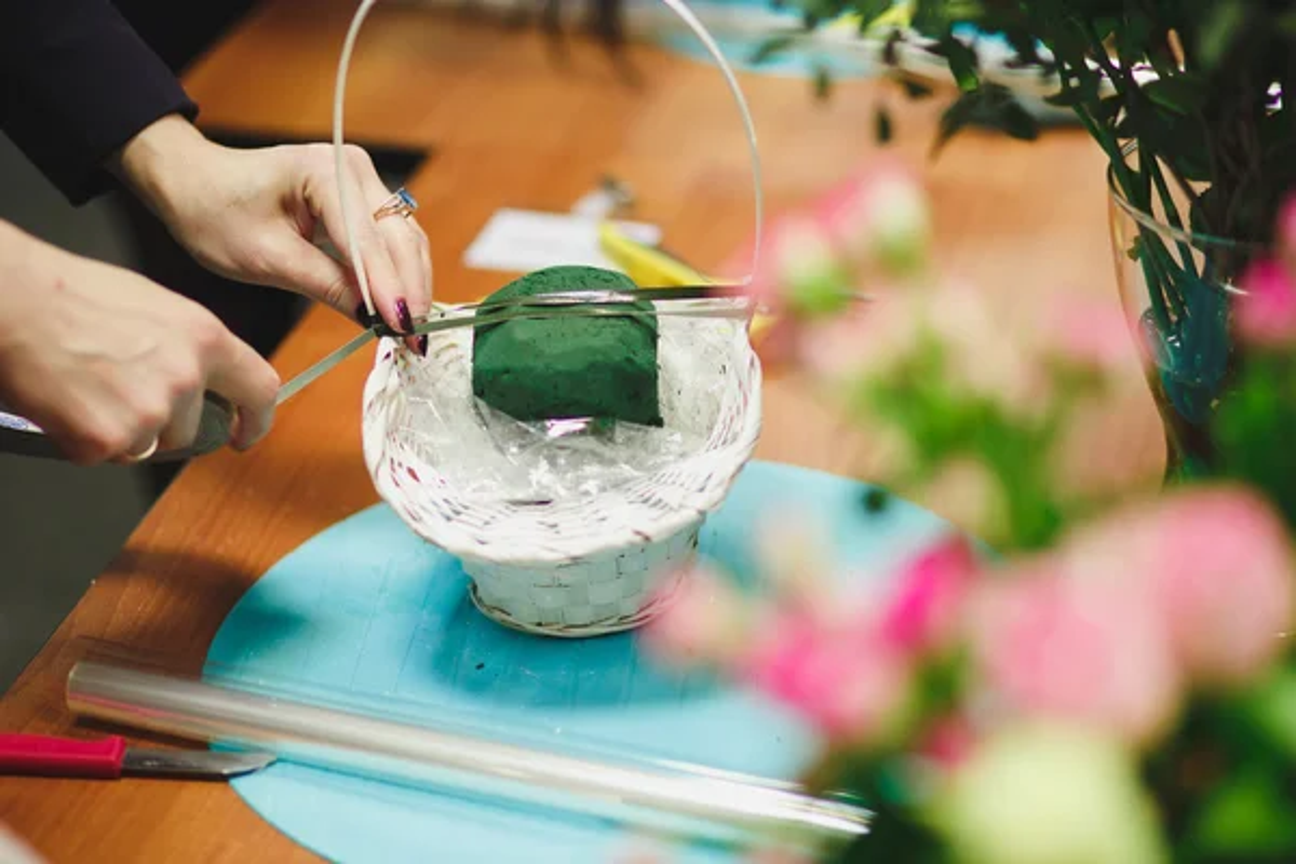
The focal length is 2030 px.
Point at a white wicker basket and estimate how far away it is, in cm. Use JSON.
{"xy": [584, 532], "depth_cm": 106.6}
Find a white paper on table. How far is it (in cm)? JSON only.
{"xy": [547, 240], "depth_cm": 152.9}
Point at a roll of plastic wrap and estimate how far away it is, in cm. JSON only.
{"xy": [463, 757], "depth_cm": 103.9}
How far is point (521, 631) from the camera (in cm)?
115.9
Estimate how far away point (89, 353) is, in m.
1.02
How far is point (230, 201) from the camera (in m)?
1.25
